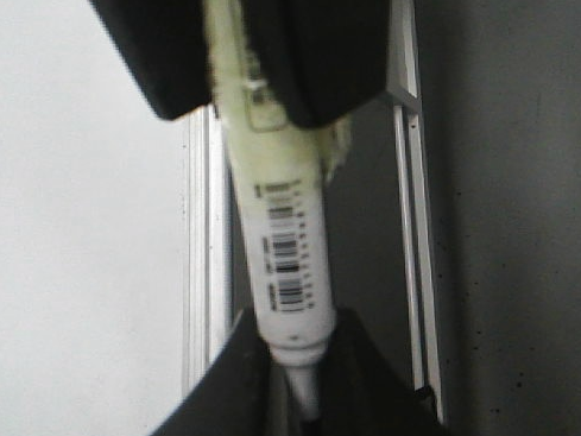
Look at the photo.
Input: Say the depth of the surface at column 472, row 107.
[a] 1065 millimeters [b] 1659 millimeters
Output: a
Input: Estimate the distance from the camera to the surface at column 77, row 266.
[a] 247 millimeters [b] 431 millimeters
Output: a
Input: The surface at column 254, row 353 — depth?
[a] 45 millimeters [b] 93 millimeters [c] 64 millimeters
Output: b
